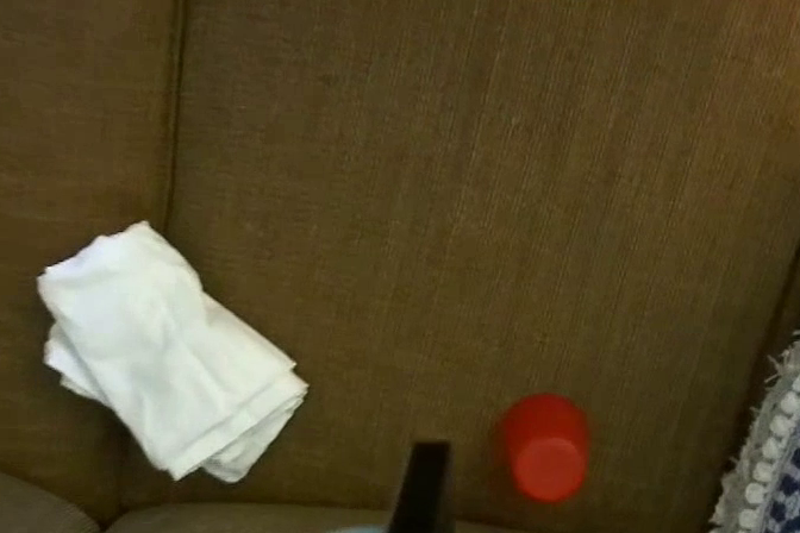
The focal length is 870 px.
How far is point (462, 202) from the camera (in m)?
0.707
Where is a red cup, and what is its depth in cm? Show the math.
Pixel: (547, 441)
Opposite edges: (507, 456), (590, 439)
Apparent span = sqrt((590 - 507)^2 + (456 - 439)^2) = 85 px
Real span: about 6.6 cm
Distance = focal length * real span / apparent span = 870 * 6.6 / 85 = 67.6 cm
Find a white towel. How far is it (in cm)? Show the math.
Pixel: (150, 349)
Opposite edges: (61, 262), (262, 453)
Apparent span = sqrt((262 - 61)^2 + (453 - 262)^2) = 277 px
Real span: about 21.5 cm
Distance = focal length * real span / apparent span = 870 * 21.5 / 277 = 67.5 cm
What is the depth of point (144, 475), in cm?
76.0
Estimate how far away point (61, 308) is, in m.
0.678
